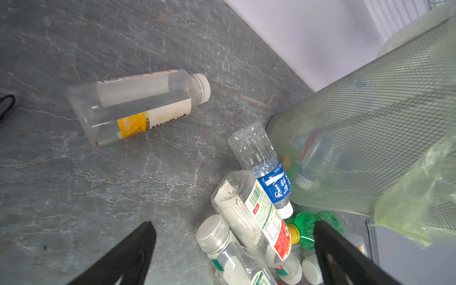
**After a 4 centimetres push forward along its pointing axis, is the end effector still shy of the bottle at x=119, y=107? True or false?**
true

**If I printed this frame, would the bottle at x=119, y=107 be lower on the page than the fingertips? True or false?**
False.

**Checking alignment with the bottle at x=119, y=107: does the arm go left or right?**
Left.

